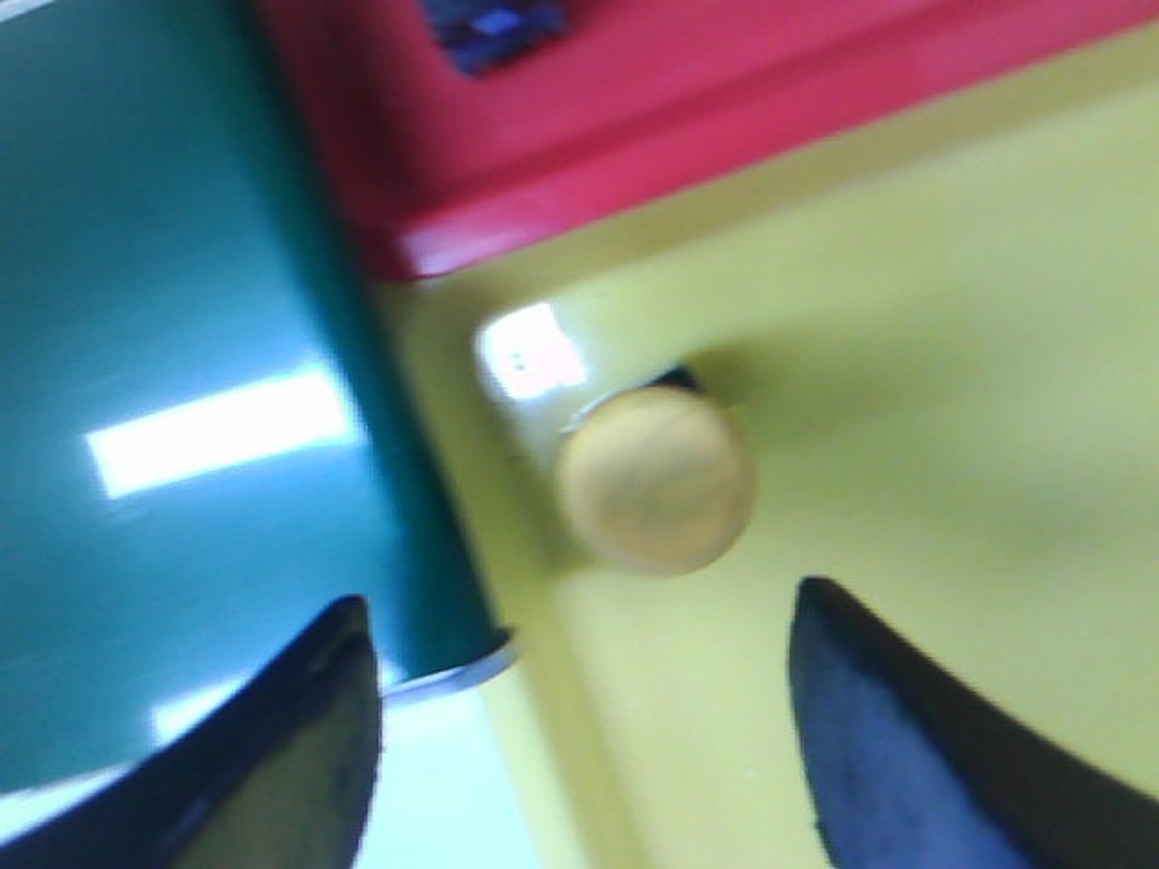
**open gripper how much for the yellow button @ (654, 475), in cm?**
3.8 cm

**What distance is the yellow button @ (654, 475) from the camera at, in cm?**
16.9 cm

